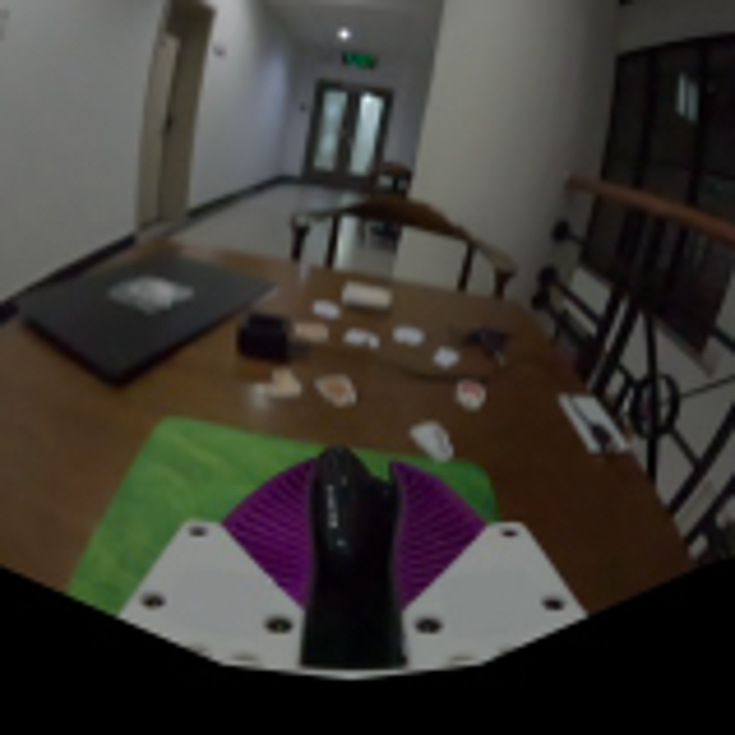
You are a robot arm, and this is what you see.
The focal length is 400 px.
Give me the direct distance from the point at column 418, row 459 to the point at column 635, row 557. Answer in cm. Reply in plain English.
Roughly 20.8 cm in a straight line.

Is the point at column 104, row 90 nearer the camera than the point at column 385, row 242 is? Reply YES or NO.
YES

please estimate depth for the point at column 339, row 182
Answer in cm. Reply in plain English.
621.6 cm.

depth from camera for the point at column 635, row 557
Answer in cm. Reply in plain English.
The depth is 23.9 cm.

For this image, determine the depth of the point at column 298, row 617. Answer in cm. Reply in plain English.
Roughly 7.2 cm.

